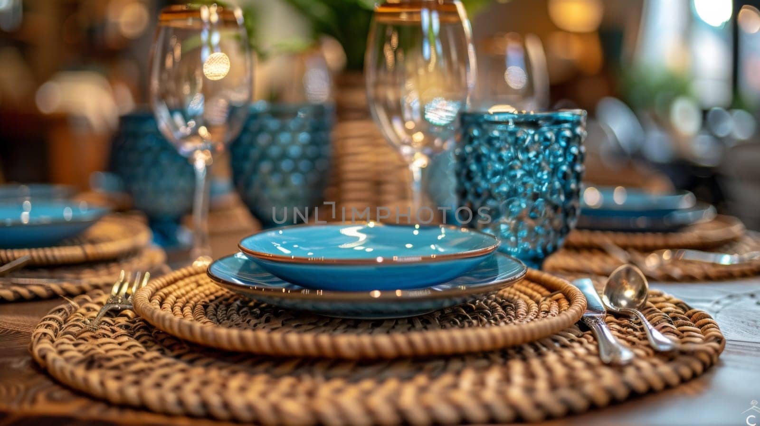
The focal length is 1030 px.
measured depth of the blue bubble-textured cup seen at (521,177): 84 cm.
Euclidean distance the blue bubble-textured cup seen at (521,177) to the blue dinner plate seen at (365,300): 26 cm.
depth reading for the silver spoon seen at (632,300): 76 cm.
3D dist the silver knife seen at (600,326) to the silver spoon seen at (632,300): 9 cm.
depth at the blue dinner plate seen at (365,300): 64 cm.
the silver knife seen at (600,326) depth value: 67 cm.
